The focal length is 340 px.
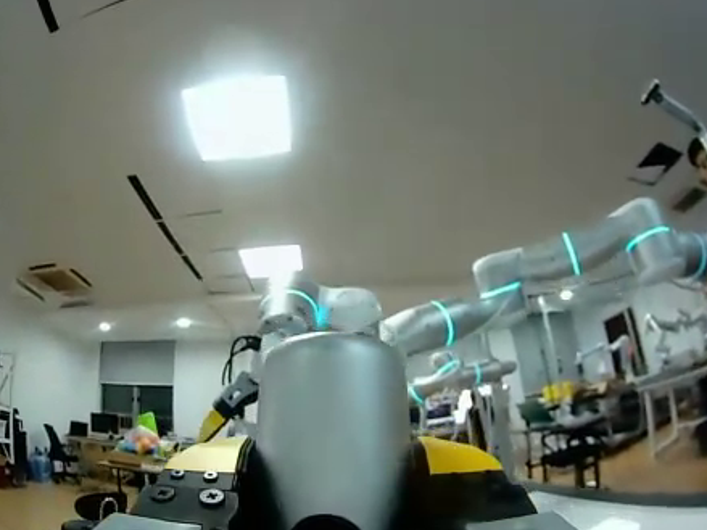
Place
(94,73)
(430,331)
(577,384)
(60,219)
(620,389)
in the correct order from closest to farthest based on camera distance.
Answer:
(430,331) < (94,73) < (60,219) < (620,389) < (577,384)

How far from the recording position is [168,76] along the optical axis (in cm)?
145.7

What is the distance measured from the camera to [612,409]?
313.1cm

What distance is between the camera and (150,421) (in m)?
1.728

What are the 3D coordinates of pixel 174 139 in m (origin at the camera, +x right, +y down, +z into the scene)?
(-1.121, -0.826, 1.858)

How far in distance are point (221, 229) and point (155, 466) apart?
77.40 inches

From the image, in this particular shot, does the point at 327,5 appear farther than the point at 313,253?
No

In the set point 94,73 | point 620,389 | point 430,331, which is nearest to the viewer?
point 430,331

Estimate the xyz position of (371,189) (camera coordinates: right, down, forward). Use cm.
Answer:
(14.0, -59.4, 262.8)

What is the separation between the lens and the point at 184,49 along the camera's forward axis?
134.1 cm

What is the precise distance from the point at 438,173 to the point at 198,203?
187.1cm

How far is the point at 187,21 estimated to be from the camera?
1.207 m

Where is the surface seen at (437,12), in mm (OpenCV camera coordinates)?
(439, -1312, 1362)

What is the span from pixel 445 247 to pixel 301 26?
265.4 centimetres

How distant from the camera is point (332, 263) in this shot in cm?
355.6

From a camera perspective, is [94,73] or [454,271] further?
[454,271]

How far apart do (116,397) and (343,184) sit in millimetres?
5049

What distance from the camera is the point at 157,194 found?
223.8 cm

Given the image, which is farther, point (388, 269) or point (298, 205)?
point (388, 269)

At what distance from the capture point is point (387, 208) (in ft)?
9.397

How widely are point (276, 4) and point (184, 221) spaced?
6.316ft

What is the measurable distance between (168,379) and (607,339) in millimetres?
7966

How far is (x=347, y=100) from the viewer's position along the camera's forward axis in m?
1.870
